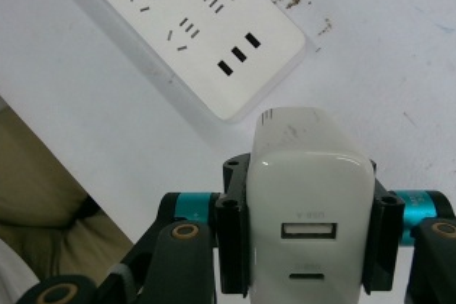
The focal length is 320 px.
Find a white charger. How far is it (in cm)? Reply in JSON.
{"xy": [310, 241], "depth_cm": 8.0}
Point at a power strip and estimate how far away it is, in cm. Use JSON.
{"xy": [203, 36], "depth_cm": 23.0}
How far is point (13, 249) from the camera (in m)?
0.404
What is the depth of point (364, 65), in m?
0.248
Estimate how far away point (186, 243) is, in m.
0.066
